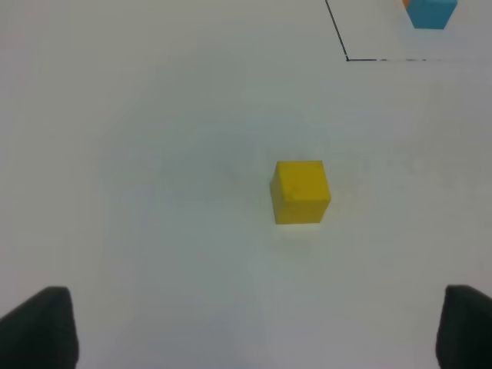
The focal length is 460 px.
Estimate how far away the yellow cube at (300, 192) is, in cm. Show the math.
Actual size ≈ 5.3 cm
Edge pixels: (299, 161), (301, 223)
Size in the image = √((301 - 299)² + (223 - 161)²) = 62 px
Depth = focal length × actual size / size in the image = 460 × 5.3 / 62 = 39.3 cm
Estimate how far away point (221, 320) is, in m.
0.348
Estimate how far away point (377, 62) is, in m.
0.528
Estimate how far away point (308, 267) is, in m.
0.379
